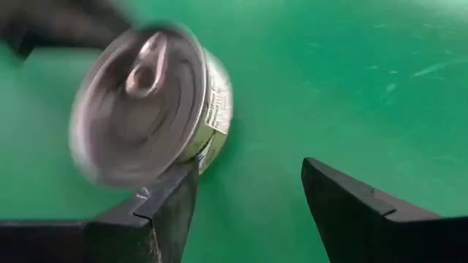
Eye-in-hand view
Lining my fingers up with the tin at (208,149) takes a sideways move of two centimetres left.
